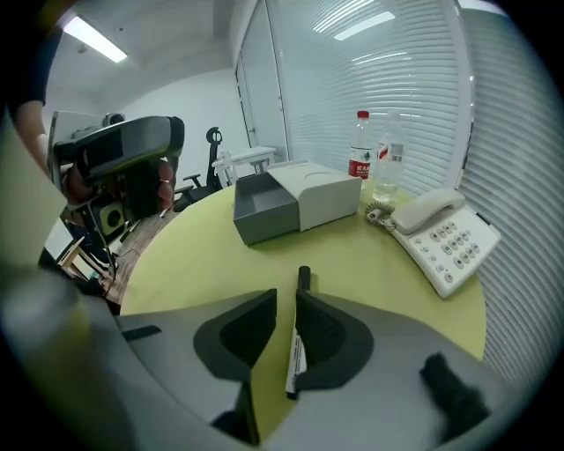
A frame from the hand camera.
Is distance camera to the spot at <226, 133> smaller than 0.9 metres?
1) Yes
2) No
2)
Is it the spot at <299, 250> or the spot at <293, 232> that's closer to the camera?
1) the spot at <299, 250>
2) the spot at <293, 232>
1)
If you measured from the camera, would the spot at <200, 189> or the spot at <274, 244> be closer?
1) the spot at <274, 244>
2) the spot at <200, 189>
1)
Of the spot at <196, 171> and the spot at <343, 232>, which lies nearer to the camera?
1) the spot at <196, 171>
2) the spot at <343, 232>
2)
